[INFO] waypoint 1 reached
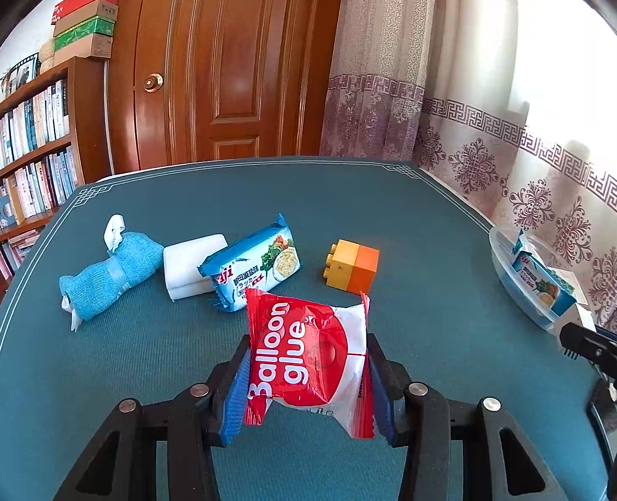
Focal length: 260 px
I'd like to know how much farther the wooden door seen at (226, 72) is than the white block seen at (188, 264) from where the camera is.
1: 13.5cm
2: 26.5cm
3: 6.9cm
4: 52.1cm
4

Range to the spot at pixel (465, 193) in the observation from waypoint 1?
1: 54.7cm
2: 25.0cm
1

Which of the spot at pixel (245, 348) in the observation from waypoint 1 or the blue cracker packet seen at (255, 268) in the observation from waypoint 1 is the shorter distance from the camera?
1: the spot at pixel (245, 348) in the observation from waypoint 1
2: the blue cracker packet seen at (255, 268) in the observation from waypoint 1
1

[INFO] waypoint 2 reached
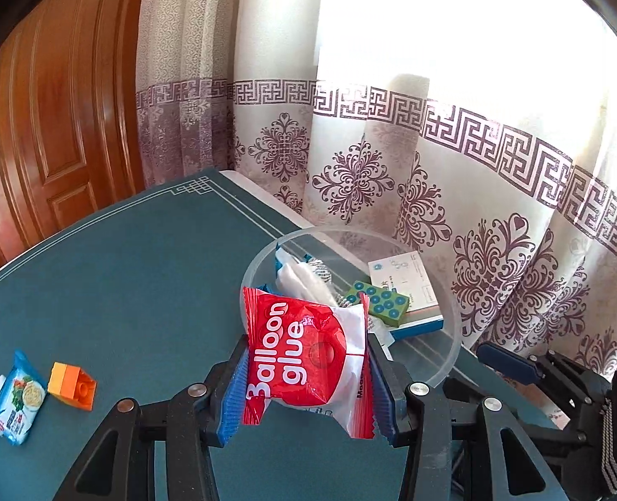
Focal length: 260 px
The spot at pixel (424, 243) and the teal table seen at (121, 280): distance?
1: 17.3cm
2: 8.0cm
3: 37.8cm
3

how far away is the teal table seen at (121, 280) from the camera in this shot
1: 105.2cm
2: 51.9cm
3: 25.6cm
3

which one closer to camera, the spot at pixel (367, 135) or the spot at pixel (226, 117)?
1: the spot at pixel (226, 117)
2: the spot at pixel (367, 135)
2

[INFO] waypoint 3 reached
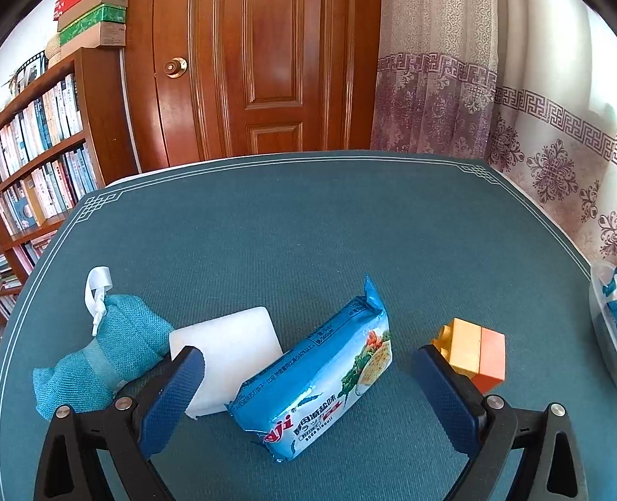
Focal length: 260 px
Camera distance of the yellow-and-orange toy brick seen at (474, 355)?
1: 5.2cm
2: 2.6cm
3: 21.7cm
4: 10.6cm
4

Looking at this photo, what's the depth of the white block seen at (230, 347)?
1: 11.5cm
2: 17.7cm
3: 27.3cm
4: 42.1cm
1

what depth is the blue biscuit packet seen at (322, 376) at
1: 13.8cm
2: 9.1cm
2

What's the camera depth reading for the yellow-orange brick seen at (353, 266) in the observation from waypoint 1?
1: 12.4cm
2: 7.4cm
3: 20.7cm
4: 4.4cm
3

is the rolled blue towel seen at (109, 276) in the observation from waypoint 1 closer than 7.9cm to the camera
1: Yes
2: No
2

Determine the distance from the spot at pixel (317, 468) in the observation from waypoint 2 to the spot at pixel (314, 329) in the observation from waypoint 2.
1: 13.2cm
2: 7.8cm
1

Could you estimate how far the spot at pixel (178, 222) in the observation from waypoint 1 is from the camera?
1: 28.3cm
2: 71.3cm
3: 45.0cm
1

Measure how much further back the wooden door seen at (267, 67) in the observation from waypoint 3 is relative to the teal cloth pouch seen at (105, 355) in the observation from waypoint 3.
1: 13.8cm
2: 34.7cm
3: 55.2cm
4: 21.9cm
3

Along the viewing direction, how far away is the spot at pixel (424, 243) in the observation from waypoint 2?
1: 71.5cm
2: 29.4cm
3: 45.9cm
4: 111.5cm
2

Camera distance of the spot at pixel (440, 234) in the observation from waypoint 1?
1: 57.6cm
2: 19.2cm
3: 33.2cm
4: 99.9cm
3

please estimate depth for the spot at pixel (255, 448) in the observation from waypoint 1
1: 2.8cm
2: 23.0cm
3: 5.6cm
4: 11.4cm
4

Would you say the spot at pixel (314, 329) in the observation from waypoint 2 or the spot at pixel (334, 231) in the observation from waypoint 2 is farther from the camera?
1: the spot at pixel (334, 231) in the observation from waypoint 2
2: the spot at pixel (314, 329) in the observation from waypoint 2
1

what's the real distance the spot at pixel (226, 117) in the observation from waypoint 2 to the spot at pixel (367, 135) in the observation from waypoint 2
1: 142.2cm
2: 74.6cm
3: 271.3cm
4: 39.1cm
4

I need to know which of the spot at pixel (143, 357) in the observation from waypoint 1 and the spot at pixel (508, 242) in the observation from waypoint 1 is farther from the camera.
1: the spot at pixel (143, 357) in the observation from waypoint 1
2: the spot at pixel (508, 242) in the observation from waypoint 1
2

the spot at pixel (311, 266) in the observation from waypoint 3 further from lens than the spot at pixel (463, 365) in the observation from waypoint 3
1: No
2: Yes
2

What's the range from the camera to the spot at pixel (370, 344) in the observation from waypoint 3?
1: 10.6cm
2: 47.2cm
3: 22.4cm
1

